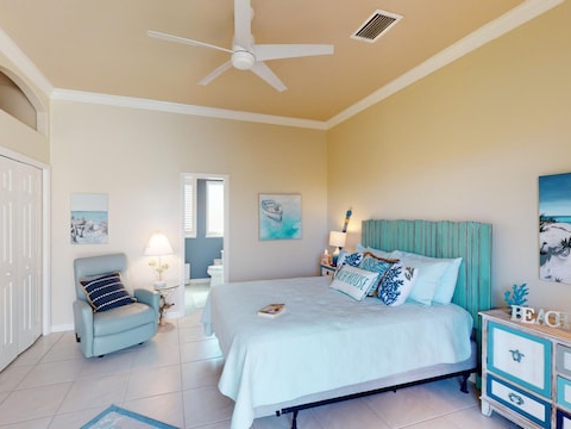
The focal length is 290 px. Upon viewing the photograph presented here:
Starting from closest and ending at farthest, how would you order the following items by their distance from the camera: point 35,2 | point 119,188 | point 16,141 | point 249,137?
point 35,2
point 16,141
point 119,188
point 249,137

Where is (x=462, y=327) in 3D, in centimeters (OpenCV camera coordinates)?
(144, 93, 250)

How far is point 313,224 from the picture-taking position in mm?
4985

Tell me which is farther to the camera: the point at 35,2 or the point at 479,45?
the point at 479,45

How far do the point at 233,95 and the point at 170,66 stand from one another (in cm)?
96

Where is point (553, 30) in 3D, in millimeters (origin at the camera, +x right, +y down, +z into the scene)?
(1903, -1315, 2230)

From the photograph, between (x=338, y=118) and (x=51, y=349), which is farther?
(x=338, y=118)

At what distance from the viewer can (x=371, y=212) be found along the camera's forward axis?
4010mm

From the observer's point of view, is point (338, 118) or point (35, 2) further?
point (338, 118)

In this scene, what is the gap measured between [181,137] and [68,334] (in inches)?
117

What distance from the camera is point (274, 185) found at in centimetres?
473

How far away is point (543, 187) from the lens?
226 centimetres

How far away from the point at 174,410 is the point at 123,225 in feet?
8.39

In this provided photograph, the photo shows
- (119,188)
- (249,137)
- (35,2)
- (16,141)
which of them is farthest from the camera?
(249,137)

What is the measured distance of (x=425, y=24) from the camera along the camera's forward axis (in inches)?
98.8

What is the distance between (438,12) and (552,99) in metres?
1.05

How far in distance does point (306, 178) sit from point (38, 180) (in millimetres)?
3725

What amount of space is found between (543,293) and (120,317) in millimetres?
3669

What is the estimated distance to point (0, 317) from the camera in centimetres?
248

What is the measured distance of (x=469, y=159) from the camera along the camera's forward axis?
111 inches

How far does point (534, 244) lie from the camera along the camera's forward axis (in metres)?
2.35

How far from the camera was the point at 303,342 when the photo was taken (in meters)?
1.91

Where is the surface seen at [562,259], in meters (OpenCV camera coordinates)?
(1.90, 0.31, 2.16)
